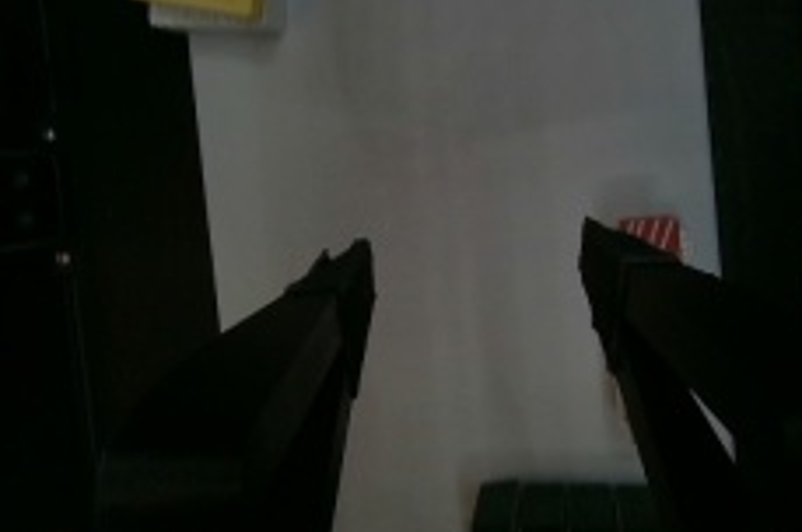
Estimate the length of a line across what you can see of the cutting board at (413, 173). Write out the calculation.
True span ~ 27.3 cm
Edge pixels: (203, 191), (709, 149)
Span in pixels = sqrt((709 - 203)**2 + (191 - 149)**2) = 508 px
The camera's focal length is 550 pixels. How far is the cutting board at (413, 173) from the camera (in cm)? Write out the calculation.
Distance = focal length * true span / span in pixels = 550 * 27.3 / 508 = 29.6 cm
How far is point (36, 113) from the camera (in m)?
0.339
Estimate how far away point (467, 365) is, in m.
0.292
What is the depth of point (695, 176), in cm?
26.9
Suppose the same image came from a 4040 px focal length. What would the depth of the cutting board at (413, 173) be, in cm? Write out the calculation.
Distance = focal length * true span / span in pixels = 4040 * 27.3 / 508 = 217.1 cm
